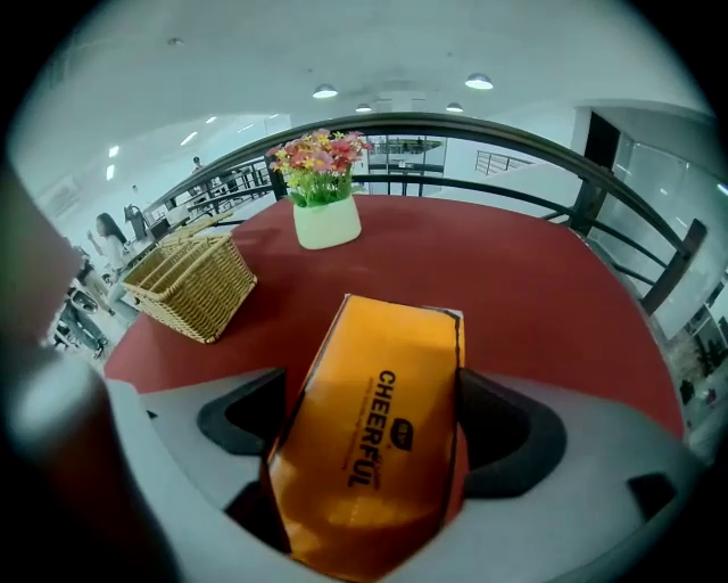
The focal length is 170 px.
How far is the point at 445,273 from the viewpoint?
0.262 meters

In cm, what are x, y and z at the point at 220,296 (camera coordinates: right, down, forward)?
(-19.2, 1.5, 18.7)

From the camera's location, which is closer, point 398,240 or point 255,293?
point 255,293

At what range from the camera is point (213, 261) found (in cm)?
17.3

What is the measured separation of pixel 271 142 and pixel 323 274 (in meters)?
0.783

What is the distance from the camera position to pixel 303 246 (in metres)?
0.332

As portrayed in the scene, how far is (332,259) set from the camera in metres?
0.300

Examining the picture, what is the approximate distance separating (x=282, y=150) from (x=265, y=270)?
0.675 ft

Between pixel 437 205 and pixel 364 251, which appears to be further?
pixel 437 205

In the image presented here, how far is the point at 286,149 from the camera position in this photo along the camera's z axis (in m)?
0.209

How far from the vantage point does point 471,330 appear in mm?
184

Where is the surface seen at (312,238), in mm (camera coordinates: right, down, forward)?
(-100, -90, 311)

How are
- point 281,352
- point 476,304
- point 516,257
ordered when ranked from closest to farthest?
point 281,352 → point 476,304 → point 516,257

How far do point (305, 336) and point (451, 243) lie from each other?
1.064 ft

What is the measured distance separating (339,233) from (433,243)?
19.2 cm

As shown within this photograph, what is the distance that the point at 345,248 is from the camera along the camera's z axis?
322 mm

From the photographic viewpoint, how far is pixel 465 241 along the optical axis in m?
0.335

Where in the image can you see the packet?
(387,366)
